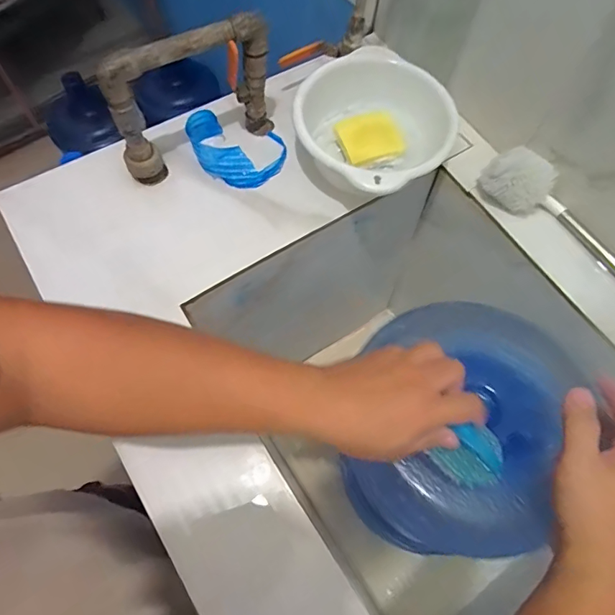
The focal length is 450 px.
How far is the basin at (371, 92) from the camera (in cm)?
57.2
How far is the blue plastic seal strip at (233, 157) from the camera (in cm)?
59.8
